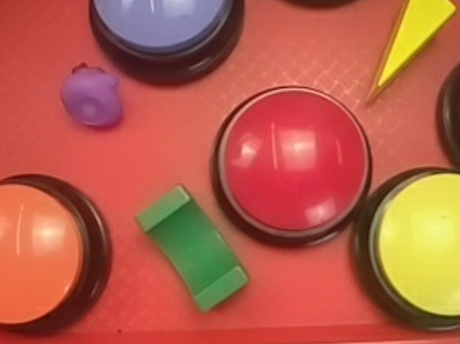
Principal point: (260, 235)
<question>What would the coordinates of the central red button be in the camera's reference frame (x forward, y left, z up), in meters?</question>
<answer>(0.276, -0.017, 0.037)</answer>
